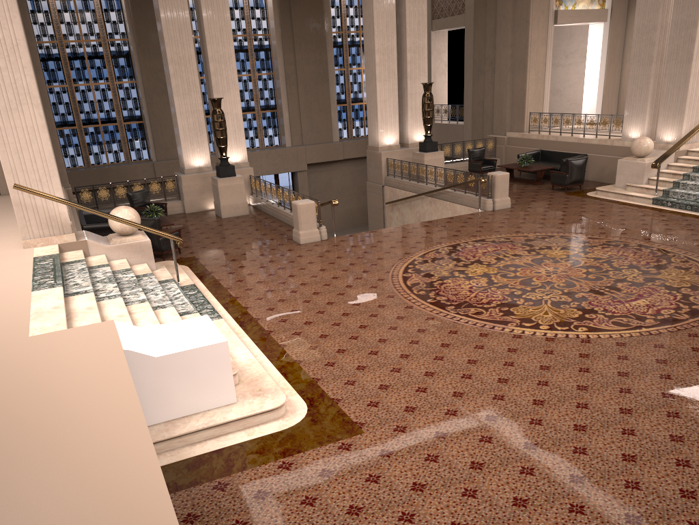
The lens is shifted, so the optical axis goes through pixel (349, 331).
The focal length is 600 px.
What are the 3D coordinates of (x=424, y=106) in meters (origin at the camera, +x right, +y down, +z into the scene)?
(2.08, -6.27, 16.76)

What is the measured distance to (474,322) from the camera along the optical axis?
7.86 m

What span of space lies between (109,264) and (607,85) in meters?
18.8

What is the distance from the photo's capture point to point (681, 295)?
831cm

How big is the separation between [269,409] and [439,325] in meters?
2.95

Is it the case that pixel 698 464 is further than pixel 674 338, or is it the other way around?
pixel 674 338

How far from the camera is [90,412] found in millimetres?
4251

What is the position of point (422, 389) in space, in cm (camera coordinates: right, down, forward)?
(76, 61, 627)

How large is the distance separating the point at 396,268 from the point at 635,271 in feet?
12.4

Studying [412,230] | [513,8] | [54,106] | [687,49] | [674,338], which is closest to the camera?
[674,338]

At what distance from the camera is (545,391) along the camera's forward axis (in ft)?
20.0

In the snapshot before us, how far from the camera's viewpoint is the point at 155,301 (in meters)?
8.03

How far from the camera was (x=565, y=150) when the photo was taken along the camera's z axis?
57.4ft

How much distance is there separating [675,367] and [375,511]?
12.7ft

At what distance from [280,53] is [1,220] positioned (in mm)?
14411

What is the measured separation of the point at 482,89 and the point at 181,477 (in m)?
19.1

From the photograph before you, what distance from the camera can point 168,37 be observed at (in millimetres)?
14665

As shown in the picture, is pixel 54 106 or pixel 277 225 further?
pixel 54 106

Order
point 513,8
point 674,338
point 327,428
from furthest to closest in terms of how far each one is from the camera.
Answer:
point 513,8
point 674,338
point 327,428

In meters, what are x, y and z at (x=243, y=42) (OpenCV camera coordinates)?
(-3.93, -10.71, 22.27)

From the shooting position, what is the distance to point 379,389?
250 inches

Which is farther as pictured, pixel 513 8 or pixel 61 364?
pixel 513 8

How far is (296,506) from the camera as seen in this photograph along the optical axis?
466 centimetres
